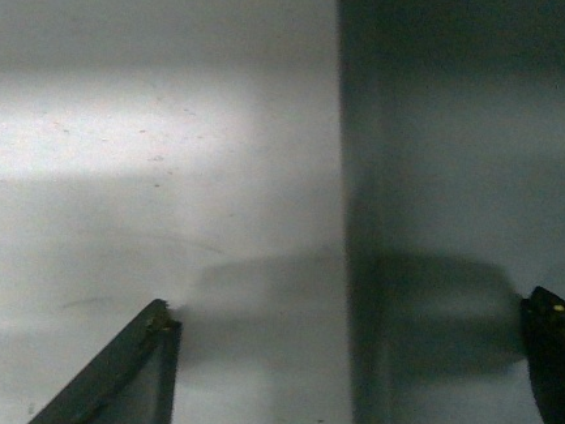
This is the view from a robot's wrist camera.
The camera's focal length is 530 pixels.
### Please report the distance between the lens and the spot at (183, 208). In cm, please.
10.4 cm

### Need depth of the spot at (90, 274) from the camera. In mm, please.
104 mm

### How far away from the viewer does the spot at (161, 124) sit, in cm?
10.3 cm

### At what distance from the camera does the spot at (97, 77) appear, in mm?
103 mm

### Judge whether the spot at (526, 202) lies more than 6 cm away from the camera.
Yes

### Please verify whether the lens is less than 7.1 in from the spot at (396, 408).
Yes

